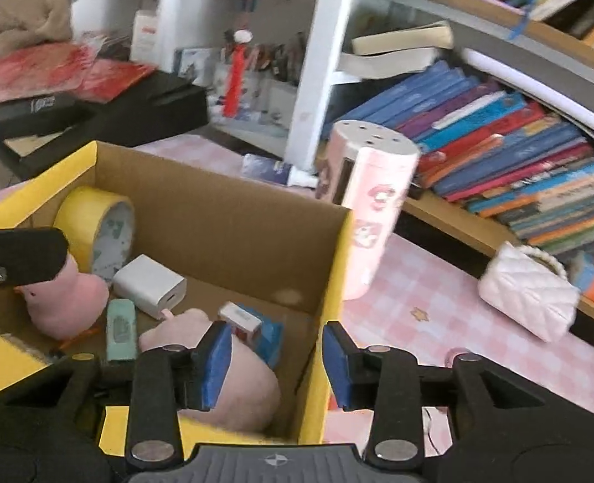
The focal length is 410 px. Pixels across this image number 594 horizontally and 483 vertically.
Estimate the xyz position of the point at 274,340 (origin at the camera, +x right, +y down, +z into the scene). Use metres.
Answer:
(-0.017, 0.078, 0.320)

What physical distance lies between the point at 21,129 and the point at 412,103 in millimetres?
598

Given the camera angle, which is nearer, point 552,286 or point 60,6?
point 552,286

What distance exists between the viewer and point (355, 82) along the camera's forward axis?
605 millimetres

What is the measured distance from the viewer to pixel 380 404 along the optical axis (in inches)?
2.84

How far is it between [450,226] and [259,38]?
624 millimetres

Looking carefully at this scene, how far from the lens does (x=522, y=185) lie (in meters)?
0.52

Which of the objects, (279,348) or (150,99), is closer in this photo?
(279,348)

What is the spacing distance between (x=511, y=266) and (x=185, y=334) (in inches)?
14.59

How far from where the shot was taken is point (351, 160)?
1.101 ft

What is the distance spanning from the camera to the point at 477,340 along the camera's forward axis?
40.9 centimetres

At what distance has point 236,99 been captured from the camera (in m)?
0.63

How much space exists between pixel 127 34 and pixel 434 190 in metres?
0.97

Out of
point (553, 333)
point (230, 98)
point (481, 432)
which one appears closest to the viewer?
point (481, 432)

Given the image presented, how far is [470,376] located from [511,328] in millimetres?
427

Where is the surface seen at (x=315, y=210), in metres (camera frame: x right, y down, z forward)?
(0.014, -0.025, 0.326)

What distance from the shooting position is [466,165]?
1.814ft

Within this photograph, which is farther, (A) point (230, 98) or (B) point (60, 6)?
(B) point (60, 6)

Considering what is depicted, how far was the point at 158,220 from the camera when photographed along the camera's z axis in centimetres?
35.8

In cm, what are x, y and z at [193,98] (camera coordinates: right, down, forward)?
(-18.2, -25.3, 68.9)

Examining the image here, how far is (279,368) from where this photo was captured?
0.33 meters

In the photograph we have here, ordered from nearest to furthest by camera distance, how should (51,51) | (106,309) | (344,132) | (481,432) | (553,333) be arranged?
(481,432), (106,309), (344,132), (553,333), (51,51)

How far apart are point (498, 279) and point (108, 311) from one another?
40.2cm
